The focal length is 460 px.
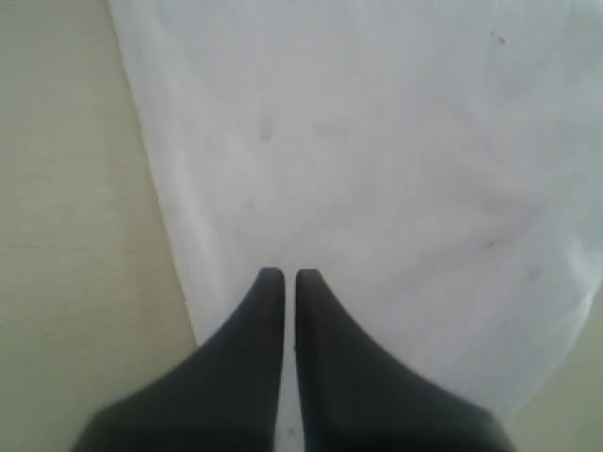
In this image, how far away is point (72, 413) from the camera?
5.67 inches

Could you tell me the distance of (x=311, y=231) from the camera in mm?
189

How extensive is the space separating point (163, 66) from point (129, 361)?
0.099 metres

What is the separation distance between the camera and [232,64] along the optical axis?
172 millimetres

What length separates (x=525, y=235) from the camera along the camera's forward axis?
26.0 centimetres

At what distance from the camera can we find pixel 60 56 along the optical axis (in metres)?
0.143

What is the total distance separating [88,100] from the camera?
147 millimetres

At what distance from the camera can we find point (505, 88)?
252 mm

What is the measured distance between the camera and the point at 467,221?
0.776ft

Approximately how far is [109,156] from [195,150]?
29 millimetres

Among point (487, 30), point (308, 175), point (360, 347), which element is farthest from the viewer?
point (487, 30)

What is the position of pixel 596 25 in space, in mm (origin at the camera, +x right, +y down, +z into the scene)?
(191, -115, 301)

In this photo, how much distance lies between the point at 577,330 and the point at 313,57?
0.762 ft

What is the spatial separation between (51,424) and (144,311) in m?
0.041

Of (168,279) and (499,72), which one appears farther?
(499,72)

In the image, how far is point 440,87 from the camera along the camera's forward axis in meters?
0.227

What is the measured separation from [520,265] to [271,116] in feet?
0.549

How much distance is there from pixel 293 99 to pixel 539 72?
16.5cm

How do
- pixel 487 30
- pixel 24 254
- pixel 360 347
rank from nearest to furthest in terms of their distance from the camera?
pixel 360 347 < pixel 24 254 < pixel 487 30

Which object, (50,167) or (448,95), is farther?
(448,95)

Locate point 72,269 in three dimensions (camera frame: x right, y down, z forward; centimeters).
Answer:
(-7.0, 2.0, 14.5)

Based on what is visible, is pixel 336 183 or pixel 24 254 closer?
pixel 24 254

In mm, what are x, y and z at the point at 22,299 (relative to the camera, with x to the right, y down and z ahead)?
(-81, 28, 138)
